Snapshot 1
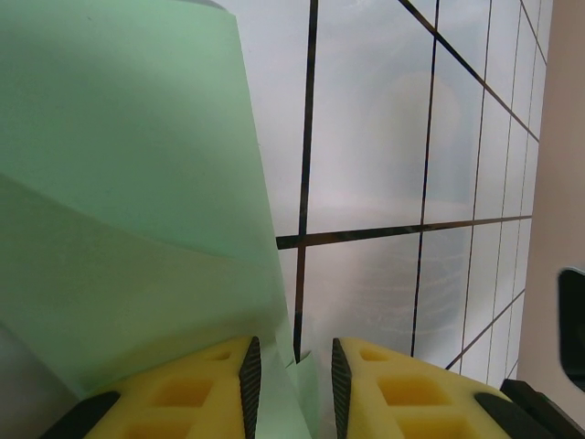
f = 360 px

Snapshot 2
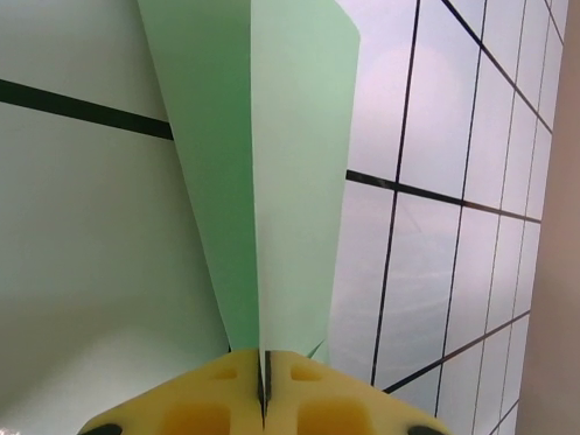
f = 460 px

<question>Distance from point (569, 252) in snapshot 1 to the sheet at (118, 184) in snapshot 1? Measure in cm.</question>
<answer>Approximately 63.5 centimetres.</answer>
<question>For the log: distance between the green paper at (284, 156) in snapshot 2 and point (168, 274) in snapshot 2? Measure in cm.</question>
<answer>The distance is about 5.4 centimetres.</answer>
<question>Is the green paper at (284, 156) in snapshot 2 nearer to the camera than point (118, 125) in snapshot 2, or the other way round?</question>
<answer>Point (118, 125) in snapshot 2 sits closer.</answer>
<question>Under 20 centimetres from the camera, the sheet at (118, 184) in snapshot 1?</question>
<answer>yes</answer>
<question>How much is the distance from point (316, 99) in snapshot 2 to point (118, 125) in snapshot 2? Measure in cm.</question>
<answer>It's about 7.8 centimetres.</answer>
